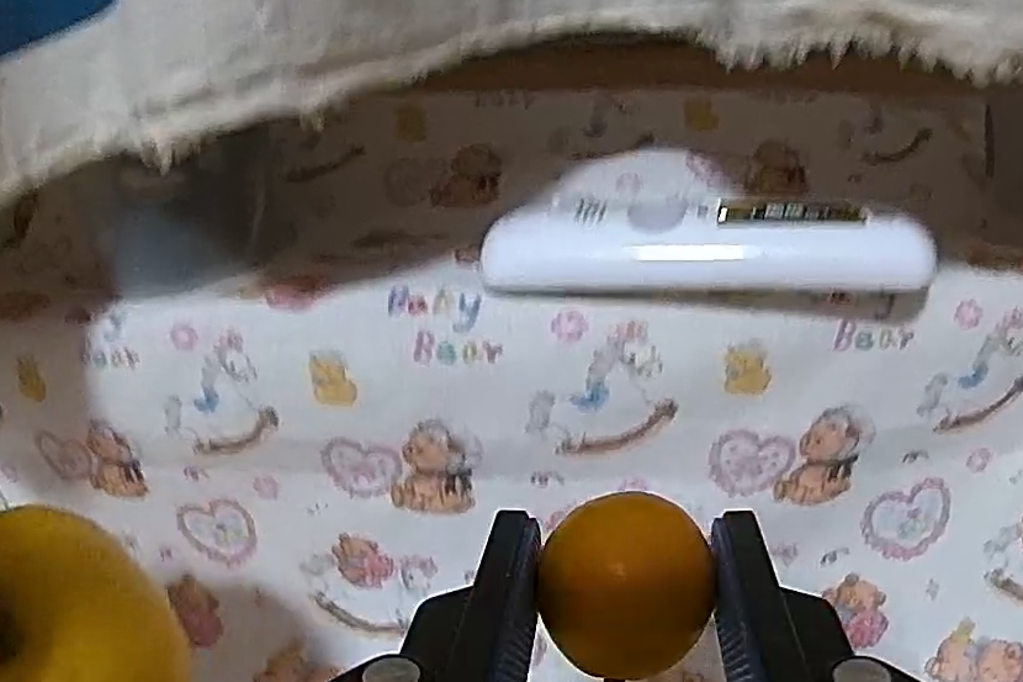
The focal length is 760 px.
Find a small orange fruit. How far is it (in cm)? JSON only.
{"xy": [626, 585], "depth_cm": 10.8}
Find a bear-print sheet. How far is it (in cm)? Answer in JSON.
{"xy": [873, 392], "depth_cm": 24.5}
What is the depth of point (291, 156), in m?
0.33
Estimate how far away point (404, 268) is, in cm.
25.2
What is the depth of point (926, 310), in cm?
23.7
